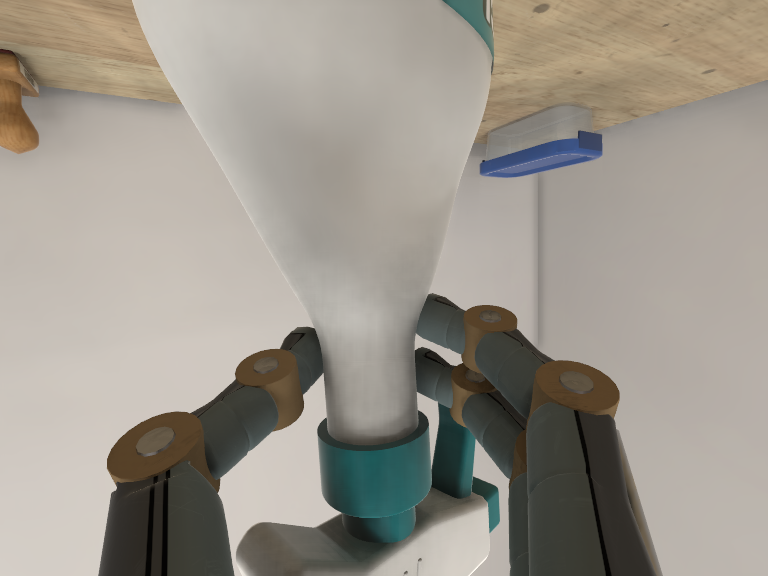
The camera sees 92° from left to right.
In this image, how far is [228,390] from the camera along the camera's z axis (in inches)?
3.55

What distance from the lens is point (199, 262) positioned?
1.556ft

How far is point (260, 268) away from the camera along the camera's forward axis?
0.513 meters

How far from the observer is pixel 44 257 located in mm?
399

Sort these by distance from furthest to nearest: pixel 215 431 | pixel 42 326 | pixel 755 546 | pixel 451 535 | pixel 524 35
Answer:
pixel 755 546, pixel 42 326, pixel 524 35, pixel 451 535, pixel 215 431

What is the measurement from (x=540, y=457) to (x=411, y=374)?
0.153 ft

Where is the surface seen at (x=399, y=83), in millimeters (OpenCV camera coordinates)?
(4, -46, 83)

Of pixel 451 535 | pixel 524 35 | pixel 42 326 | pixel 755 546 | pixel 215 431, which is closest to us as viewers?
pixel 215 431

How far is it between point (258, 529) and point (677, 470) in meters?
0.768

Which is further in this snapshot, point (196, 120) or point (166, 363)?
point (166, 363)

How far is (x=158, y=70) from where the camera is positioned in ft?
1.152

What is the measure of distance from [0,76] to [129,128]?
0.386 ft

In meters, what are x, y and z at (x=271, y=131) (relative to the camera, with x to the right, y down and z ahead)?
(-0.023, -0.031, 0.074)

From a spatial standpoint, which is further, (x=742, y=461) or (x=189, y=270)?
(x=742, y=461)

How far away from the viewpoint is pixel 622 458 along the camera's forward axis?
63mm

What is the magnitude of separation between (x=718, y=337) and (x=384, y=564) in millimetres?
668

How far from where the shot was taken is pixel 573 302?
0.739 metres

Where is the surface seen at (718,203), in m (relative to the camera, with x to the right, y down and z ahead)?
(0.481, -0.122, 0.531)

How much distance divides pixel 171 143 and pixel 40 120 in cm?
12.0

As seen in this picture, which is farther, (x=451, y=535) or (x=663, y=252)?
(x=663, y=252)

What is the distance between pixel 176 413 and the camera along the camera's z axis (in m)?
0.081

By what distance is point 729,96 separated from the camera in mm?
510

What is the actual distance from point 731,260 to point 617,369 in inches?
9.89
